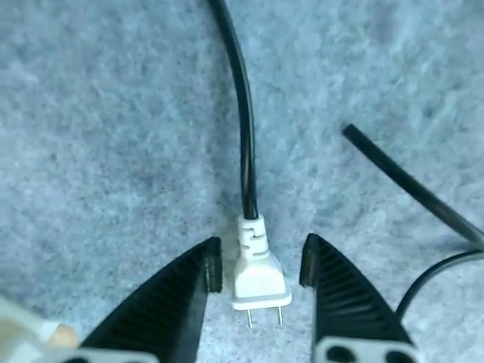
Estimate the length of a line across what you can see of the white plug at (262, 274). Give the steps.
True size ≈ 3.6 cm
Endpoints: (262, 216), (262, 308)
Size in the image = 308 − 216 = 92 px
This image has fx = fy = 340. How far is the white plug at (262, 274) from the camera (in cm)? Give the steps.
Depth = focal length × true size ÷ size in the image = 340 × 3.6 ÷ 92 = 13.3 cm
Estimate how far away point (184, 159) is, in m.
0.118
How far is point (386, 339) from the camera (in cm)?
7.9
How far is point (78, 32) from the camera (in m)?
0.100
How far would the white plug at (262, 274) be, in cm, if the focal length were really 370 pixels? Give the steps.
Depth = focal length × true size ÷ size in the image = 370 × 3.6 ÷ 92 = 14.5 cm
